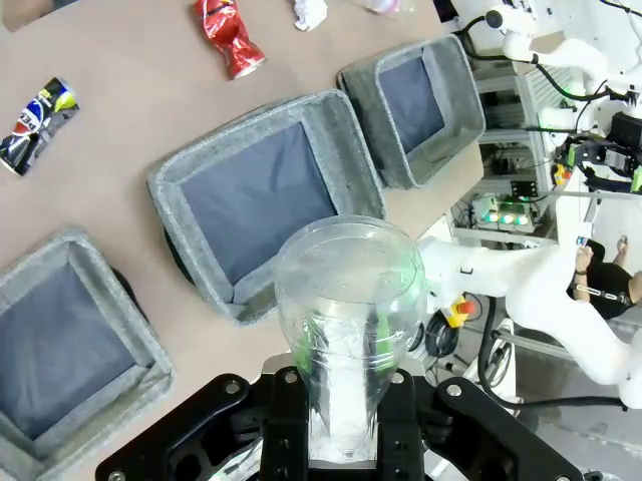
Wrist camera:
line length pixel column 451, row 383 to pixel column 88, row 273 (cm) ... 40.2
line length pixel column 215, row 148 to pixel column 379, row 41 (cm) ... 40.3
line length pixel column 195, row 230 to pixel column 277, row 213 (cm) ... 12.2
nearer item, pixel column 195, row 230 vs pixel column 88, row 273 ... pixel column 88, row 273
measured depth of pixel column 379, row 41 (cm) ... 62.2
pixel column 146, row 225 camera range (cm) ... 40.7
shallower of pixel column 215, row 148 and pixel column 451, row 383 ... pixel column 451, row 383
